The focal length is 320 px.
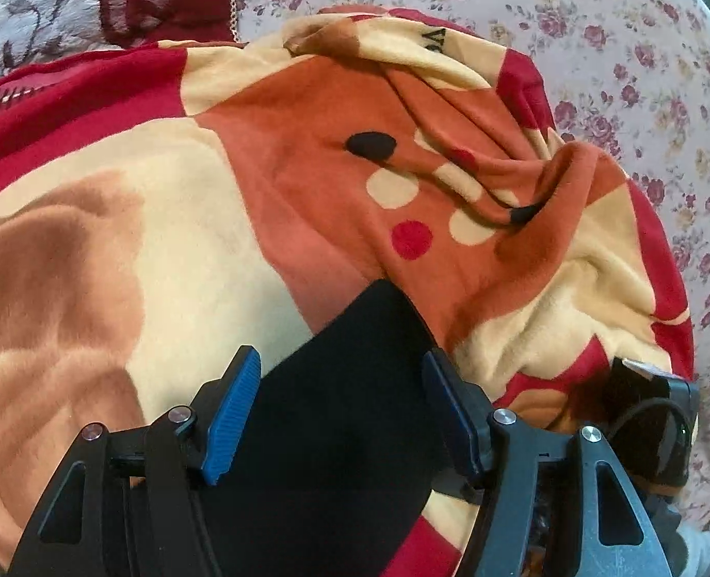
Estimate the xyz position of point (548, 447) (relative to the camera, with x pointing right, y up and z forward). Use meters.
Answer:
(0.053, -0.043, 0.067)

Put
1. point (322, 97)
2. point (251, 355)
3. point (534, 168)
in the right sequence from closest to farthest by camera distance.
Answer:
point (251, 355) < point (534, 168) < point (322, 97)

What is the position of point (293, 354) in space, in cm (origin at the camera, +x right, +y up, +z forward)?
(-3.0, -3.2, 15.0)

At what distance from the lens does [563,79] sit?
0.643 feet

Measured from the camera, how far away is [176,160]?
138 mm

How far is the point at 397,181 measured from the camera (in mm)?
207

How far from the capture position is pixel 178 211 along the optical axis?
135mm

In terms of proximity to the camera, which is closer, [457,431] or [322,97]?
[457,431]

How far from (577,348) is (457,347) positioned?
8.2 centimetres

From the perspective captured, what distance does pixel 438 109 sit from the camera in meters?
0.18

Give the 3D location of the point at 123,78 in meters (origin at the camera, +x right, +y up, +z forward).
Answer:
(-0.153, 0.139, 0.133)

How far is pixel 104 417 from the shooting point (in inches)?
3.57

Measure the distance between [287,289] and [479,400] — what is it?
0.11 meters

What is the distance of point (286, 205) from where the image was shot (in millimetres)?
184

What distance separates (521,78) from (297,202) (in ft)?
0.61

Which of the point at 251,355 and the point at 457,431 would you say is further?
the point at 251,355

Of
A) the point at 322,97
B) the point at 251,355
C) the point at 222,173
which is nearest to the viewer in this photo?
the point at 251,355

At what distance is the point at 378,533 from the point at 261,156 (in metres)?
0.23

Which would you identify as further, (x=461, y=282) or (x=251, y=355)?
(x=461, y=282)

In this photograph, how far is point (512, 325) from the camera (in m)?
0.17

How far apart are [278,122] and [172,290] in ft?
0.46

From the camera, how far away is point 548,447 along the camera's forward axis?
2.62 inches

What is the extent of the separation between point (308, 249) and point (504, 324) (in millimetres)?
125
